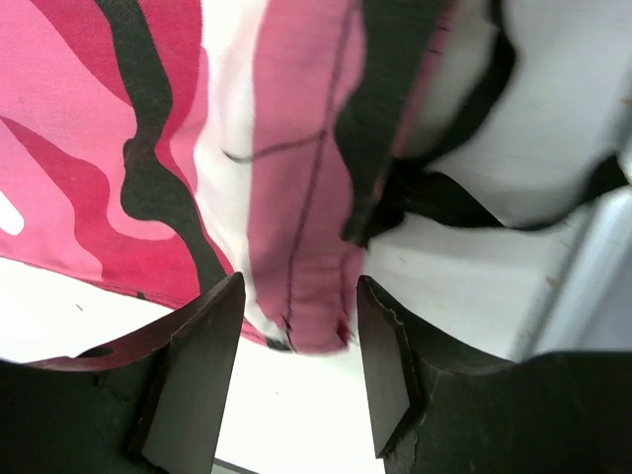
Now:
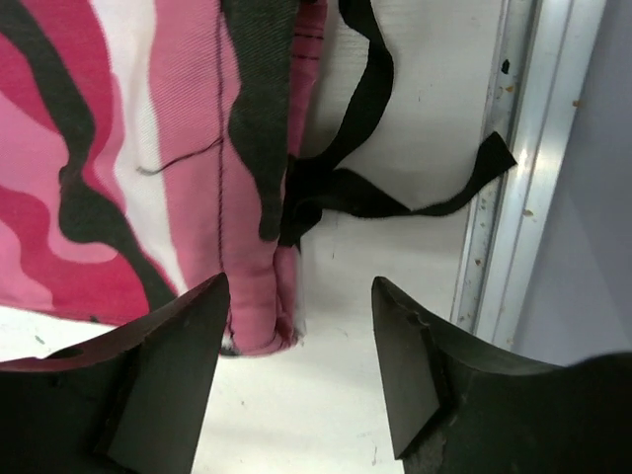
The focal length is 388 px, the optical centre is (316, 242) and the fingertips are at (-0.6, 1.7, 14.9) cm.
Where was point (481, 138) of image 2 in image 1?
[593, 156]
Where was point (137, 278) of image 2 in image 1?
[192, 261]
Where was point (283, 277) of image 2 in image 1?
[348, 278]
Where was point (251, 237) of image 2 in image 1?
[330, 234]
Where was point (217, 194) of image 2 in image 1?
[307, 188]
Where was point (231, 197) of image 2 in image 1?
[321, 192]
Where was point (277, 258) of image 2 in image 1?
[345, 257]
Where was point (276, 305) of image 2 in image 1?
[337, 305]
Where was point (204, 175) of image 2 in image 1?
[298, 168]
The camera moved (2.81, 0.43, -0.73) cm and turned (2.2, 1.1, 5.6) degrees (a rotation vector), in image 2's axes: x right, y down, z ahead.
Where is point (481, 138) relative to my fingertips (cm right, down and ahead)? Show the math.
Same point in image 1: (593, 156)
Lens distortion: small
Without the rotation = (593, 156) rotated by (-2.2, -1.1, -5.6) degrees = (571, 147)
Disparity in x = 571 - 481 = 90 px
Pixels from centre = 571 - 316 = 255 px
Depth = (focal length * move right - pixels from centre * move ahead) / disparity = (388 * 2.81 - 255 * (-0.73)) / 90 = (1090.28 - (-186.15)) / 90 = 1276.43 / 90 = 14.2 cm
Right of the camera = (x - centre x) * depth / focal length = (481 - 316) * 14.2 / 388 = 6.0 cm
Down from the camera = (y - centre y) * depth / focal length = (138 - 242) * 14.2 / 388 = -3.8 cm
From the fingertips = (right, down, depth) - fingertips = (6.0, -3.8, 14.2) - (-0.6, 1.7, 14.9) = (6.6, -5.5, -0.7) cm
Between the fingers? no
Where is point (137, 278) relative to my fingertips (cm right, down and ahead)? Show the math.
Same point in image 1: (192, 261)
Lens distortion: small
Without the rotation = (192, 261) rotated by (-2.2, -1.1, -5.6) degrees = (187, 289)
Disparity in x = 187 - 137 = 50 px
Pixels from centre = 187 - 316 = -129 px
Depth = (focal length * move right - pixels from centre * move ahead) / disparity = (388 * 2.81 - (-129) * (-0.73)) / 50 = (1090.28 - 94.17) / 50 = 996.11 / 50 = 19.9 cm
Right of the camera = (x - centre x) * depth / focal length = (137 - 316) * 19.9 / 388 = -9.2 cm
Down from the camera = (y - centre y) * depth / focal length = (278 - 242) * 19.9 / 388 = 1.8 cm
From the fingertips = (right, down, depth) - fingertips = (-9.2, 1.8, 19.9) - (-0.6, 1.7, 14.9) = (-8.6, 0.1, 5.0) cm
Between the fingers? no
